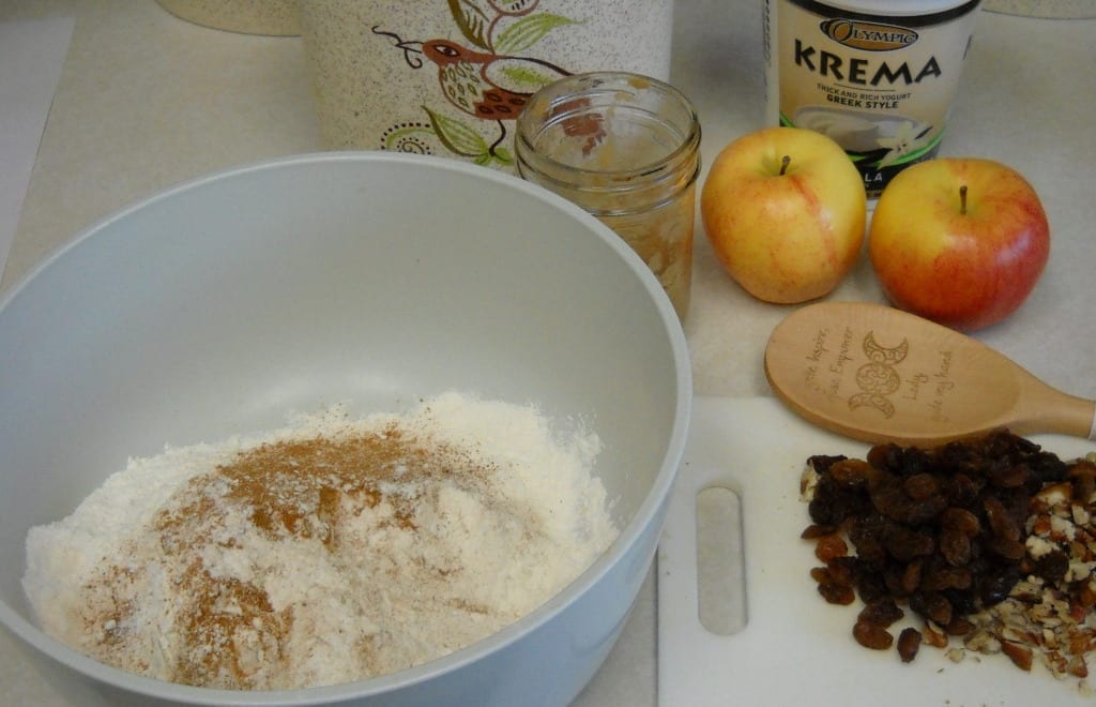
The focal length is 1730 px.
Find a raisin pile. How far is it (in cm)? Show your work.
Pixel: (927, 531)
Edge pixels: (813, 575), (1067, 475)
Size in the image = √((1067 − 813)² + (575 − 475)²) = 273 px
Physical size ≈ 10.2 cm
Depth = focal length × physical size / size in the image = 1730 × 10.2 / 273 = 64.6 cm
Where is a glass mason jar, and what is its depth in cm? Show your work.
Pixel: (622, 163)
Edge pixels: (558, 83), (691, 280)
Size in the image = √((691 − 558)² + (280 − 83)²) = 238 px
Physical size ≈ 10.1 cm
Depth = focal length × physical size / size in the image = 1730 × 10.1 / 238 = 73.4 cm
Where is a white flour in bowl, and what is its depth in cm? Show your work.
Pixel: (321, 547)
Edge pixels: (28, 596), (602, 495)
Size in the image = √((602 − 28)² + (596 − 495)²) = 583 px
Physical size ≈ 21.2 cm
Depth = focal length × physical size / size in the image = 1730 × 21.2 / 583 = 62.9 cm
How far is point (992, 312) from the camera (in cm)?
73.3
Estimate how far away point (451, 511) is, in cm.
64.1
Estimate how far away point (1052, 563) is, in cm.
64.1
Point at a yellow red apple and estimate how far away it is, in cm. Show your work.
Pixel: (958, 241)
Edge pixels: (868, 237), (1048, 243)
Size in the image = √((1048 − 868)² + (243 − 237)²) = 180 px
Physical size ≈ 7.6 cm
Depth = focal length × physical size / size in the image = 1730 × 7.6 / 180 = 73.0 cm
